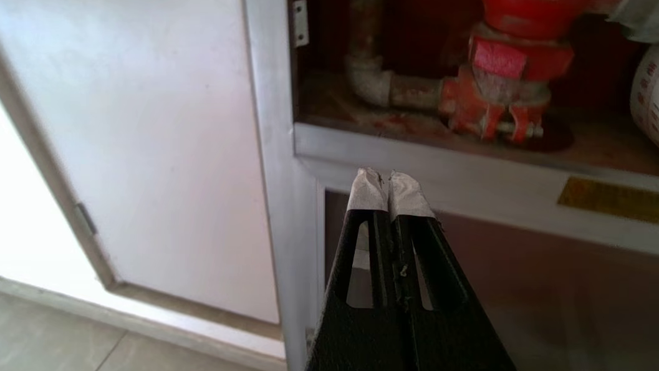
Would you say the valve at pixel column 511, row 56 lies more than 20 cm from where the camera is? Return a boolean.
true
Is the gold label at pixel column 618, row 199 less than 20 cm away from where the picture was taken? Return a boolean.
false
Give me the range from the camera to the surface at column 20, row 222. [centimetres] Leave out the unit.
108.3
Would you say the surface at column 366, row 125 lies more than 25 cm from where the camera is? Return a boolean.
true
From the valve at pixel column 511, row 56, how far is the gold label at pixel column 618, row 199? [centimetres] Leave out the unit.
15.7
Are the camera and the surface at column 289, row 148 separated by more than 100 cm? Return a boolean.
false
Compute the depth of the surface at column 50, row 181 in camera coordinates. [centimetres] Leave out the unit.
94.3
